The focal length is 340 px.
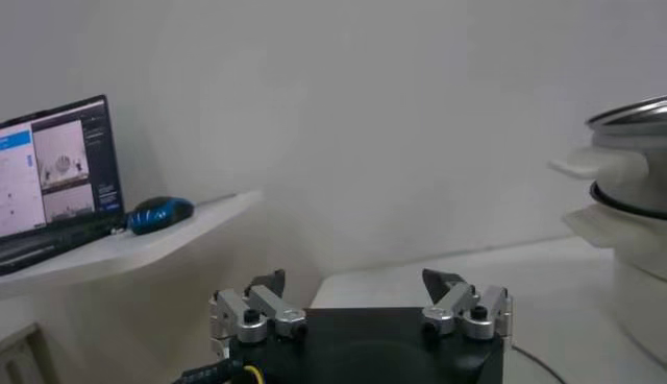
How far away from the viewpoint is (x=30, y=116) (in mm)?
731

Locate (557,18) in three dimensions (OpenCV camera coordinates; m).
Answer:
(0.363, -0.291, 0.554)

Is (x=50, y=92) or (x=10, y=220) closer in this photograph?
(x=10, y=220)

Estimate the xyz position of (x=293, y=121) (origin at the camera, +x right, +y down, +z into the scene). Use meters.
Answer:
(-0.081, -0.154, 0.696)

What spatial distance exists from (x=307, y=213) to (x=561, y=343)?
0.485m

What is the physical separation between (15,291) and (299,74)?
53.7 centimetres

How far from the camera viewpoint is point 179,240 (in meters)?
0.370

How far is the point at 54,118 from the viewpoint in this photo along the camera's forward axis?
0.717 m

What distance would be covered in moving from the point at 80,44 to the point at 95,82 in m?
0.091

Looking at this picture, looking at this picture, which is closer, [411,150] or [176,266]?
[411,150]

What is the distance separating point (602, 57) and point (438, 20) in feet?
0.883

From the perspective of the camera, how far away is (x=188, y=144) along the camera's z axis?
0.765 meters

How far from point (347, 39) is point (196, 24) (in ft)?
1.070

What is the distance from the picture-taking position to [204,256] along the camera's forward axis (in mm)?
806

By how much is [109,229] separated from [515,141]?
69.3 centimetres

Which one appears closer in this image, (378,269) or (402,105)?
(402,105)

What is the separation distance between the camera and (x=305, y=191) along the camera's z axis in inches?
28.23

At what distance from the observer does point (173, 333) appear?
2.857ft

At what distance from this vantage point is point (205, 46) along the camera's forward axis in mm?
715

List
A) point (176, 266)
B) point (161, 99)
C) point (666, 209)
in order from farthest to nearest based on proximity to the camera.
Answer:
point (176, 266)
point (161, 99)
point (666, 209)

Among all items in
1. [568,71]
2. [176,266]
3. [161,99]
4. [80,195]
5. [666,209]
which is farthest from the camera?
[176,266]

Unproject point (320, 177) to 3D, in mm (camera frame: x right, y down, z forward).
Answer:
(-27, -40, 704)

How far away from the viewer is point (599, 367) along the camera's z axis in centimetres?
31.5
